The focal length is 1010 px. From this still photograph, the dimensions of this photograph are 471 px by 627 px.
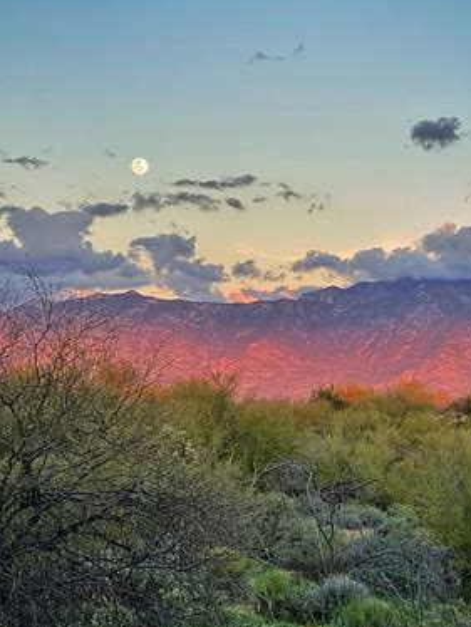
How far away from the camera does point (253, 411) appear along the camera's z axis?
22665 millimetres

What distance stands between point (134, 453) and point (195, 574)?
1305mm

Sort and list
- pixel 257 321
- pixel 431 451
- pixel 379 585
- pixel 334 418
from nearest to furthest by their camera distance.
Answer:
pixel 379 585 → pixel 431 451 → pixel 334 418 → pixel 257 321

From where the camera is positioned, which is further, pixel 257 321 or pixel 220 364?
pixel 257 321

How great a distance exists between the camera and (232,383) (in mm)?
23153

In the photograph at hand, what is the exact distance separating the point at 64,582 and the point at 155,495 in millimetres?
1250

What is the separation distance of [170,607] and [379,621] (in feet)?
7.27

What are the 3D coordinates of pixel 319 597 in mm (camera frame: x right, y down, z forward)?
(836, 2843, 9911)

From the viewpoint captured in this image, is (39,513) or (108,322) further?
(108,322)

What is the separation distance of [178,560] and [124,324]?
3178 mm

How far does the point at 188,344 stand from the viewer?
66.7 feet

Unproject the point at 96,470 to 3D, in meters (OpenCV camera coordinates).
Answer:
(-1.14, 1.29, 8.29)

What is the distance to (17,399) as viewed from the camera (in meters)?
8.39

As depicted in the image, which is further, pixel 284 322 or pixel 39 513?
pixel 284 322

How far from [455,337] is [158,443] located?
48761mm

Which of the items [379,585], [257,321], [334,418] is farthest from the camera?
[257,321]

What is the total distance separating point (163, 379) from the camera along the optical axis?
37.5 feet

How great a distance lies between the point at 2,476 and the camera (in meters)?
7.87

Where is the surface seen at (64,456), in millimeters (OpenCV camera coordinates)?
(-1362, 1145, 8065)

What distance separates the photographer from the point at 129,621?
7.62 metres

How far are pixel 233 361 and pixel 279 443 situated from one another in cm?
332

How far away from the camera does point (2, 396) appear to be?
824 cm

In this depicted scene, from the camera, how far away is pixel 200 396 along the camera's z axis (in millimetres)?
22468
